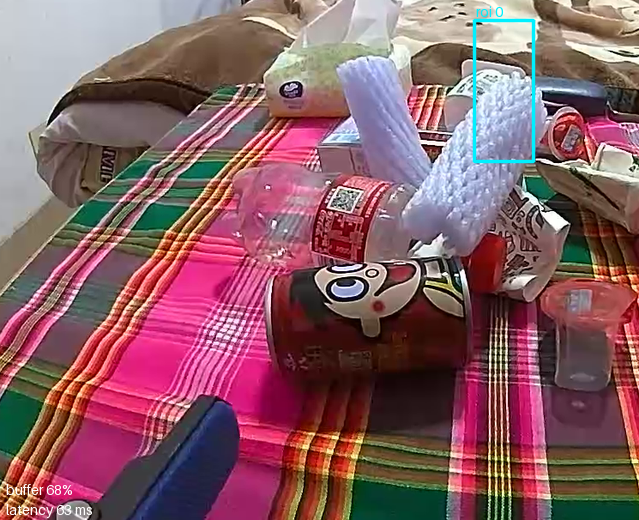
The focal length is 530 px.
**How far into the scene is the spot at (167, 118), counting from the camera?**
From where the picture was taken, the spot at (167, 118) is about 73.0 centimetres away.

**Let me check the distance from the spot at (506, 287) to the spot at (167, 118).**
A straight line from the spot at (506, 287) to the spot at (167, 118) would be 61.1 centimetres long.

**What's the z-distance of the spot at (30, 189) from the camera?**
The spot at (30, 189) is at a depth of 140.3 centimetres.

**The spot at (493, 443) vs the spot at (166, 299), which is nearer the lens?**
Looking at the spot at (493, 443) and the spot at (166, 299), the camera sits closer to the spot at (493, 443).

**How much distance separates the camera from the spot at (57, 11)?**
The spot at (57, 11) has a depth from the camera of 136.1 centimetres.

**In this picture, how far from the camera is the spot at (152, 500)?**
The camera depth at the spot at (152, 500) is 8.1 centimetres.

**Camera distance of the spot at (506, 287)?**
The spot at (506, 287) appears at a camera distance of 25.6 centimetres.

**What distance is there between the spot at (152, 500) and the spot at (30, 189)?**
The direct distance between the spot at (152, 500) and the spot at (30, 189) works out to 159.0 centimetres.

